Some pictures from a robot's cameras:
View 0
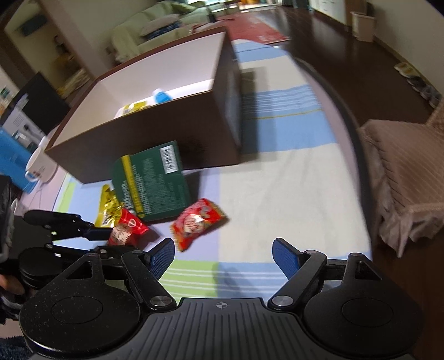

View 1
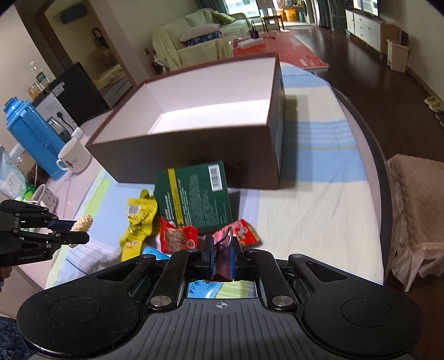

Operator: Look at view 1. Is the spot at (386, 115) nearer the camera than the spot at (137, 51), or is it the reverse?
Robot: the spot at (386, 115)
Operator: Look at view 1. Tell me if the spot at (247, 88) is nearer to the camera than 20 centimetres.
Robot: no
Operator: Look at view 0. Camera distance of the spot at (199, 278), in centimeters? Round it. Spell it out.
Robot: twenty-four centimetres
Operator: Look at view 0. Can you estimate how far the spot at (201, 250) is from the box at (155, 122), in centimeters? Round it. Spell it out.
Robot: seventeen centimetres
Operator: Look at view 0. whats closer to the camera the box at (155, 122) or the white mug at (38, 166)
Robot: the box
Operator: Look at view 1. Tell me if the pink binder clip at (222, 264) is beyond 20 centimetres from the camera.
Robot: no
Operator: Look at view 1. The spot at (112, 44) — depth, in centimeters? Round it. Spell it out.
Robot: one hundred forty-three centimetres
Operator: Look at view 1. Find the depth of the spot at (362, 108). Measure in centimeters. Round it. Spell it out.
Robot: one hundred thirty-four centimetres
